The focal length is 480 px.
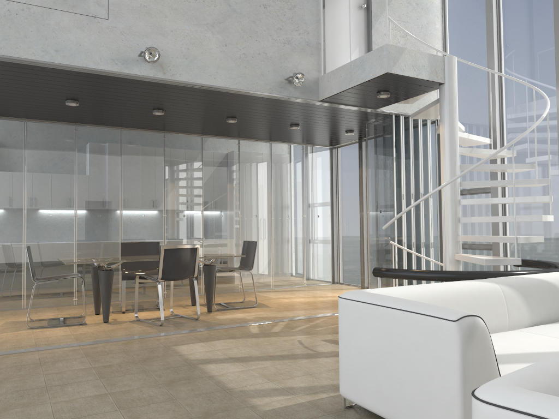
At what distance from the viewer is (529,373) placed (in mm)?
1268

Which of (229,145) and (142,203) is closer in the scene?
(142,203)

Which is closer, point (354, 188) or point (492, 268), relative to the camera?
point (492, 268)

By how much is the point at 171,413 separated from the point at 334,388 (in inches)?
43.6

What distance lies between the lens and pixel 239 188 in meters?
8.49

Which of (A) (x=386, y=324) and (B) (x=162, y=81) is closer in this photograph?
(A) (x=386, y=324)

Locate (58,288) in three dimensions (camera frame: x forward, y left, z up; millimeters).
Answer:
(7034, 3216, -1154)

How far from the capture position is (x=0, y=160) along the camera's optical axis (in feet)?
22.1

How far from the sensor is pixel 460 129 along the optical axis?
6.16 meters

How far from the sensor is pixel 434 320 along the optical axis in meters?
2.26

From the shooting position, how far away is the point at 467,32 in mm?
6894

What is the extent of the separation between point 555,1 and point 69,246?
7138mm

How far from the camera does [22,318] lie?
6.12 m

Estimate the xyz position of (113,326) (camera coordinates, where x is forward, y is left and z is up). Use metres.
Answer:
(5.53, 1.89, -1.34)

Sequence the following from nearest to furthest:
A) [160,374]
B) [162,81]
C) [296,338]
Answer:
1. [160,374]
2. [296,338]
3. [162,81]

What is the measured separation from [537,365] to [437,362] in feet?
3.09

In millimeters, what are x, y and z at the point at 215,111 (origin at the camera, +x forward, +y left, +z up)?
(6569, 870, 1330)

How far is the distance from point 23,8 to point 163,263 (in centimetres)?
291

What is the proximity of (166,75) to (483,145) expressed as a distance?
4.30 m

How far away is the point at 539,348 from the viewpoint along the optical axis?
2812mm

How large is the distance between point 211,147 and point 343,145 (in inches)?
103

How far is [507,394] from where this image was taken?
1138 mm

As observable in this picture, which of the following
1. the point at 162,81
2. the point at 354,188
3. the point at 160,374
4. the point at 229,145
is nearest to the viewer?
the point at 160,374
